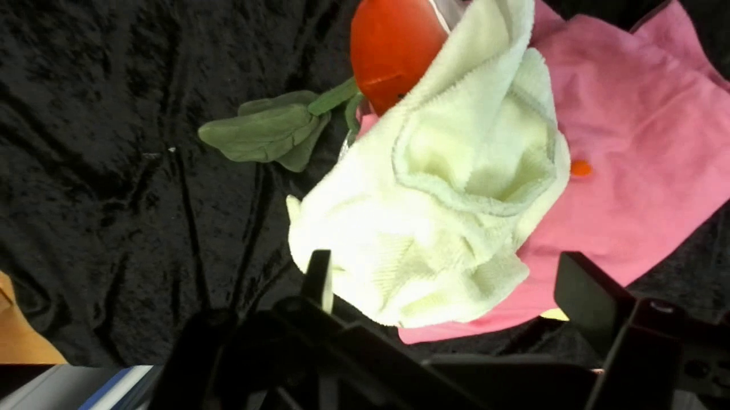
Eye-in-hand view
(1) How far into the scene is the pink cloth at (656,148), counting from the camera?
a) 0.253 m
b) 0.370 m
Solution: a
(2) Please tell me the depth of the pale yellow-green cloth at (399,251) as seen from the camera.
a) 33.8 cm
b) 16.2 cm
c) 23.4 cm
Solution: c
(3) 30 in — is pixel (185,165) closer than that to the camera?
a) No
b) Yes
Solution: b
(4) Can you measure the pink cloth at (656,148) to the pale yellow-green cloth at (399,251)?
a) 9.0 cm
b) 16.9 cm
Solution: b
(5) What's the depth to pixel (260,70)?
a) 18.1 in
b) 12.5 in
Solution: b
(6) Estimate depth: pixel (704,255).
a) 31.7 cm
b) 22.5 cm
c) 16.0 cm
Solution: a
